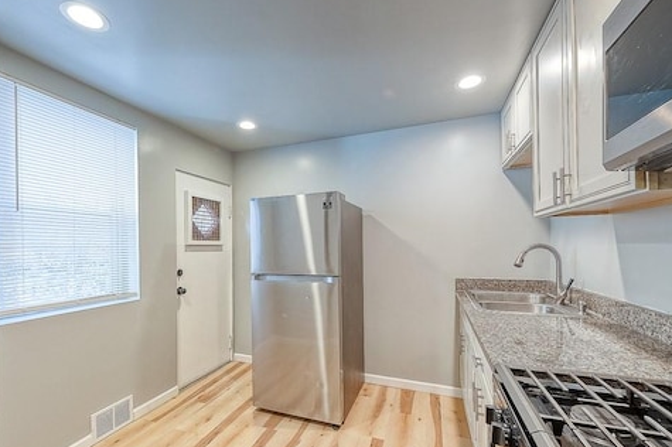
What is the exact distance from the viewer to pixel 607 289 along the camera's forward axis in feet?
5.60

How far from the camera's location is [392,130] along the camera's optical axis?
118 inches

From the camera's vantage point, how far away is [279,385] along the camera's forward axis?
91.5 inches

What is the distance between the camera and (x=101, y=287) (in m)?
2.03

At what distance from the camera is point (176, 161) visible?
273 centimetres

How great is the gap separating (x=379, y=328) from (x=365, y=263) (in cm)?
60

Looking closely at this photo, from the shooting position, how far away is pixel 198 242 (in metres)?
2.93

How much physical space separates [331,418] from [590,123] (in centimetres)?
217

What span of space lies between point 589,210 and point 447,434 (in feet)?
5.26

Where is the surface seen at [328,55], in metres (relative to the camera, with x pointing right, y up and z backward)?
(-0.06, 0.91, -1.85)

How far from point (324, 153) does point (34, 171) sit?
85.8 inches

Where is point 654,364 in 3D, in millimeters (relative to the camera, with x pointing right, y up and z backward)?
(995, -454, -1071)

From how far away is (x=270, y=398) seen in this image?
91.7 inches

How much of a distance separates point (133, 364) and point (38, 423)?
619 millimetres

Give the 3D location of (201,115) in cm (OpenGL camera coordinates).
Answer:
(-108, 83, -253)

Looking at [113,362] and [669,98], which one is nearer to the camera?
[669,98]

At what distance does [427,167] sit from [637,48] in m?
2.08

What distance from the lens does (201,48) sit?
172 cm

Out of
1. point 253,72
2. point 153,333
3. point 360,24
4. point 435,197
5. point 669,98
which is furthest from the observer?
point 435,197

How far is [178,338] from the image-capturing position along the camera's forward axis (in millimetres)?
2604

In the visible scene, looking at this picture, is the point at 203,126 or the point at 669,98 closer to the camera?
the point at 669,98

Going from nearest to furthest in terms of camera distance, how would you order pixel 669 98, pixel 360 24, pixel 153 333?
pixel 669 98
pixel 360 24
pixel 153 333
